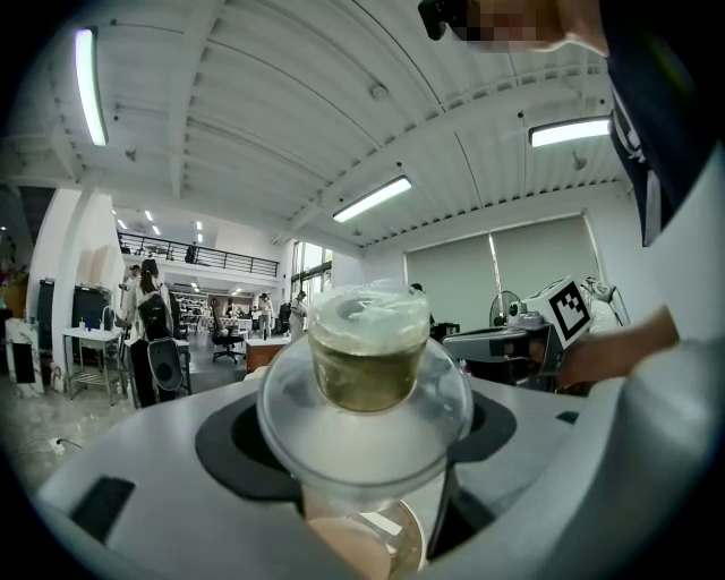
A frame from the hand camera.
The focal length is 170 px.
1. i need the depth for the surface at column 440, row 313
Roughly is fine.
3.2m.
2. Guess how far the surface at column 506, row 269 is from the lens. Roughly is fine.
2.5m.
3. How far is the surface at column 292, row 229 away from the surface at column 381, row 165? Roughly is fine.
2.0m.
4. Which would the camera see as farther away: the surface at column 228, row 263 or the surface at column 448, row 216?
The surface at column 228, row 263.
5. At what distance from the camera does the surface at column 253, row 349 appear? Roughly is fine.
2.1m.
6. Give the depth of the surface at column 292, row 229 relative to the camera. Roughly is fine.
2.9m.
